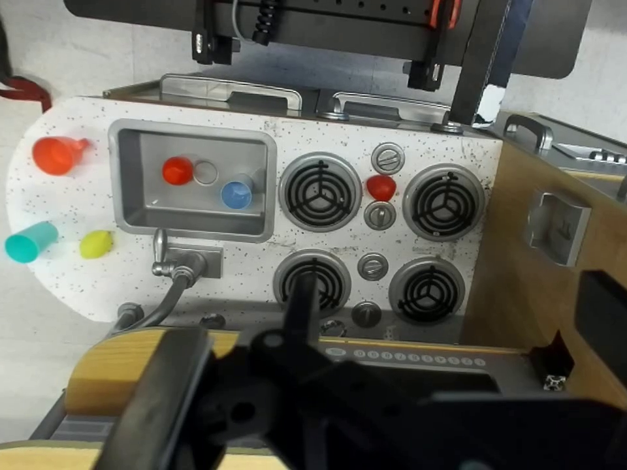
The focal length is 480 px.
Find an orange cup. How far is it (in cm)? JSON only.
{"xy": [58, 151], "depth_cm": 67.9}
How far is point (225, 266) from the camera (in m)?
0.788
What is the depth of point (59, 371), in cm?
145.7
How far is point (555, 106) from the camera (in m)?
1.279
